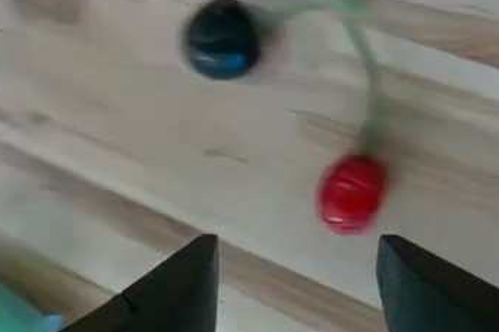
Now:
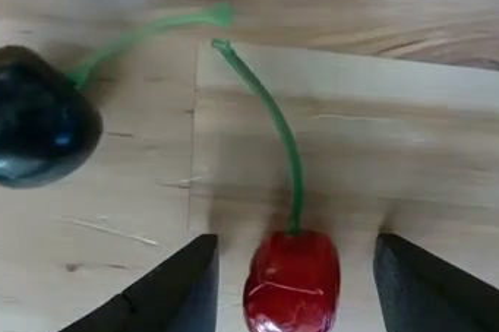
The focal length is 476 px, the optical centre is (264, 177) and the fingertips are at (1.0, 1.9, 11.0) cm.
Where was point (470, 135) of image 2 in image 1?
out of view
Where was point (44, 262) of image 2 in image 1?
[194, 145]
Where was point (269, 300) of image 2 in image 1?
[334, 195]
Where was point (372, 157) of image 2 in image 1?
[430, 121]
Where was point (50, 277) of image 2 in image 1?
[194, 156]
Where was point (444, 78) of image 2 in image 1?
[493, 77]
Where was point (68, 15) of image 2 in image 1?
out of view
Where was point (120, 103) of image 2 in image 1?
[278, 49]
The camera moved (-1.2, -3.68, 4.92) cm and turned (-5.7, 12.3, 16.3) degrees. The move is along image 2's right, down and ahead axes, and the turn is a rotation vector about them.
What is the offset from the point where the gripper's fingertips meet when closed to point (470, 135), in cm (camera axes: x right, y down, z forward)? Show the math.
Match in image 1: out of view, so can't triangulate
Estimated depth ≈ 9.8 cm
Right of the camera = (x - centre x) × depth / focal length = (470 - 264) × 9.8 / 476 = 4.2 cm
Down from the camera = (y - centre y) × depth / focal length = (135 - 177) × 9.8 / 476 = -0.9 cm
Offset = (right, down, depth) - fingertips = (4.2, -0.9, 9.8) - (1.0, 1.9, 11.0) = (3.2, -2.8, -1.2) cm
Between the fingers? no
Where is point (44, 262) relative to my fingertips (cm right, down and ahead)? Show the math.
Match in image 1: (194, 145)
Lens distortion: small
Corrected for the turn = (194, 145) rotated by (5.7, -12.3, -16.3) degrees = (71, 132)
Parallax in y = 132 - 262 = -130 px
Pixels from centre = 132 - 177 = -45 px
Depth = (focal length × move down - pixels from centre × move ahead) / parallax = (476 × (-3.68) - (-45) × 4.92) / (-130) = (-1751.68 - (-221.4)) / (-130) = -1530.28 / (-130) = 11.8 cm
Right of the camera = (x - centre x) × depth / focal length = (44 - 264) × 11.8 / 476 = -5.5 cm
Down from the camera = (y - centre y) × depth / focal length = (262 - 177) × 11.8 / 476 = 2.1 cm
Offset = (right, down, depth) - fingertips = (-5.5, 2.1, 11.8) - (1.0, 1.9, 11.0) = (-6.5, 0.2, 0.8) cm
Between the fingers? no
